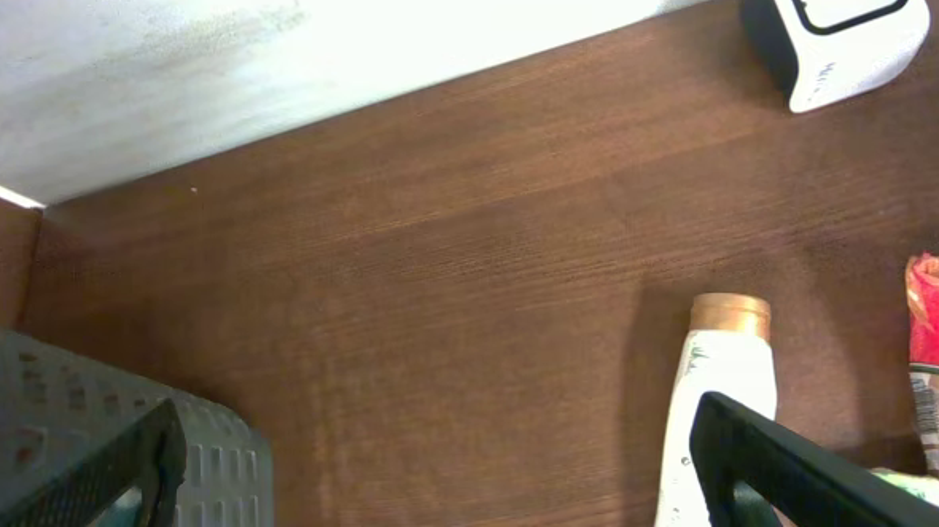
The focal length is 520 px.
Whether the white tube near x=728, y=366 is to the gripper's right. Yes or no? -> Yes
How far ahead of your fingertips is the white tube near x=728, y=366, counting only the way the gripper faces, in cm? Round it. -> 19
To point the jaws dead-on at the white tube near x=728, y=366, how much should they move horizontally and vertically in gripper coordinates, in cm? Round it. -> right 18 / down 14
